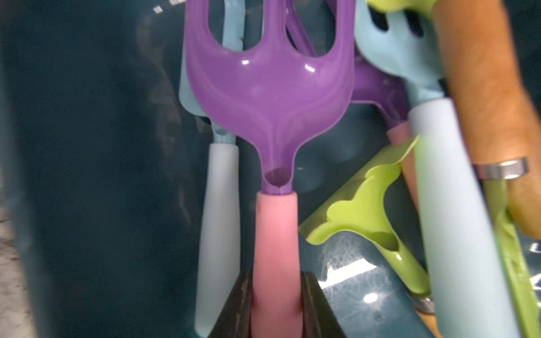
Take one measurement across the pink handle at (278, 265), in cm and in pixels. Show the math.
Physical span ≈ 1.8 cm
Opposite edges: (254, 265), (299, 265)
Apparent span = 299 - 254 = 45 px
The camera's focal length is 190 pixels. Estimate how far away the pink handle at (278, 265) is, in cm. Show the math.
Depth = focal length × physical span / apparent span = 190 × 1.8 / 45 = 7.6 cm
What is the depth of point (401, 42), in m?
0.10
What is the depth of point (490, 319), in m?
0.07
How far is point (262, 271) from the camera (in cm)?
7.2
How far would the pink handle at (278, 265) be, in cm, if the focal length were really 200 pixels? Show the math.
Depth = focal length × physical span / apparent span = 200 × 1.8 / 45 = 8.0 cm
